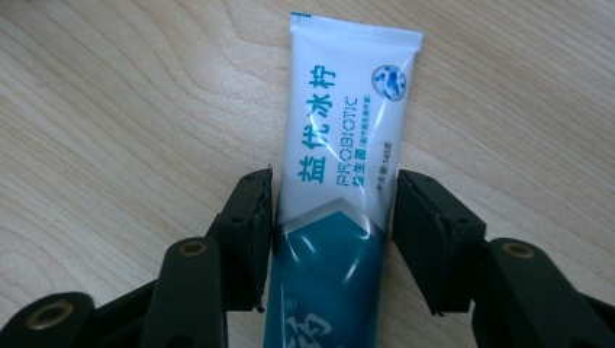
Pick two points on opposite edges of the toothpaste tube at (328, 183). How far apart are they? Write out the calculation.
True size: about 3.1 cm
Edges: (280, 179), (393, 189)
Apparent size = sqrt((393 - 280)^2 + (189 - 179)^2) = 113 px
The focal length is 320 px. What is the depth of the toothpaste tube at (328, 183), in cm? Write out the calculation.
Distance = focal length * true size / apparent size = 320 * 3.1 / 113 = 8.8 cm
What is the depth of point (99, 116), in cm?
12.0
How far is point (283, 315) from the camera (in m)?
0.086
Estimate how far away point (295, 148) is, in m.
0.098
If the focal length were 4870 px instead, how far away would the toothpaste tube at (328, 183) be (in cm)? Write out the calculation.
Distance = focal length * true size / apparent size = 4870 * 3.1 / 113 = 133.6 cm
